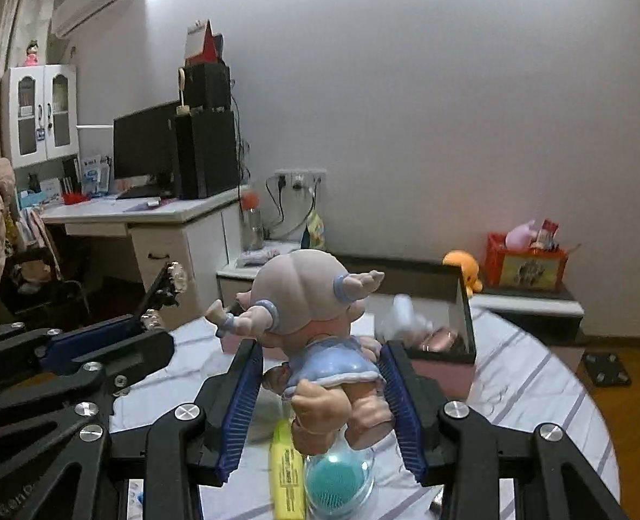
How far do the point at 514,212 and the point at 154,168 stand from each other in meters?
1.679

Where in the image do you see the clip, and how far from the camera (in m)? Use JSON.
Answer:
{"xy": [165, 286], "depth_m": 0.150}

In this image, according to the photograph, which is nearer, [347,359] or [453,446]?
[453,446]

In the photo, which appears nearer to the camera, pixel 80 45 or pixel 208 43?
pixel 208 43

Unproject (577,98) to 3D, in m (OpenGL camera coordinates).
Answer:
(1.083, 0.683, -0.967)

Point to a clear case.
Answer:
[339, 487]

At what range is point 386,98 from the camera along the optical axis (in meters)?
1.232

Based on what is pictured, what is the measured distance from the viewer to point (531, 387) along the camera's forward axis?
288mm

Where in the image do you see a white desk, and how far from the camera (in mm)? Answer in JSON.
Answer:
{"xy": [152, 224], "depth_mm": 1118}

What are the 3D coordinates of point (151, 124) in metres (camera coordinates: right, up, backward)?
(-0.827, 0.670, -1.396)

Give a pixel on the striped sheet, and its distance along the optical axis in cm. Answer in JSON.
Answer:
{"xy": [515, 381], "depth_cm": 30.3}

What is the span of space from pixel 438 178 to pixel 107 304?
84.43 inches

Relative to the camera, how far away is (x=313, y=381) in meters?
0.095

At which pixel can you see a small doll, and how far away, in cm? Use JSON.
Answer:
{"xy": [320, 327], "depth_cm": 11.3}

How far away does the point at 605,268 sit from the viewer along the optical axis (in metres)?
1.156

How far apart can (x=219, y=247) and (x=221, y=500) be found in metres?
1.184

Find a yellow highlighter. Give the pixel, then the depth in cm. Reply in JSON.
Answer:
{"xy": [287, 473], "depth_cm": 22.0}

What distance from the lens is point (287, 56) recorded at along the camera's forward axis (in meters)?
1.272

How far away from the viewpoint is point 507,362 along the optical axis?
1.101 ft

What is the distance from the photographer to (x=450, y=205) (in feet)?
4.299

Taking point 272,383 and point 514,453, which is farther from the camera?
point 272,383

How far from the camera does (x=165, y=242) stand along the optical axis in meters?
1.131

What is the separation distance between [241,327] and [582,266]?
5.426 ft
